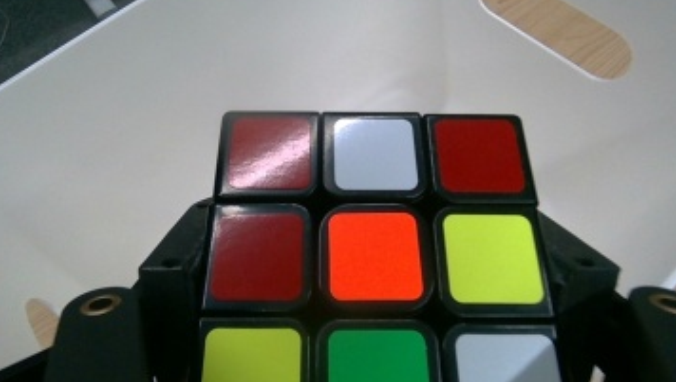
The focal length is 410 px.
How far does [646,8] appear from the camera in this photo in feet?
0.554

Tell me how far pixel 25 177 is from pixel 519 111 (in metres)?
0.251

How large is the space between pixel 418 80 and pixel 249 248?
0.249 m

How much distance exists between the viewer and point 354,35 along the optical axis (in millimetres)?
249

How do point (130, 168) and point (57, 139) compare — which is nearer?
point (57, 139)

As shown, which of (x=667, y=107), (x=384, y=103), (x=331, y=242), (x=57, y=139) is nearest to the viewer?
(x=331, y=242)

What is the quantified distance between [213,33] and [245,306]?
6.03 inches

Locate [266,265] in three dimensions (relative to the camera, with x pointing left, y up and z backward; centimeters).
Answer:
(1.2, -1.3, -7.0)

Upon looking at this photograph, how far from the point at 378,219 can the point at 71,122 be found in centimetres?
14.7

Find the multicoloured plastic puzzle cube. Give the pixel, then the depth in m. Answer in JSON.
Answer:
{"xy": [375, 276], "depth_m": 0.069}

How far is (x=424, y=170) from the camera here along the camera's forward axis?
0.258 feet

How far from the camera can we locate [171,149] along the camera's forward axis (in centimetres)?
20.9

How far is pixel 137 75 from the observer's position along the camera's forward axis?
17.0 cm

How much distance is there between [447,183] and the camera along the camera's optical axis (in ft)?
0.253

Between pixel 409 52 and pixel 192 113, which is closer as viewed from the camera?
pixel 192 113

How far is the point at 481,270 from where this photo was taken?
0.229 ft

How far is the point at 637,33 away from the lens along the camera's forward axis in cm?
17.6

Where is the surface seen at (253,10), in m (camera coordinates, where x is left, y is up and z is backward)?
(0.039, 0.083, -0.190)
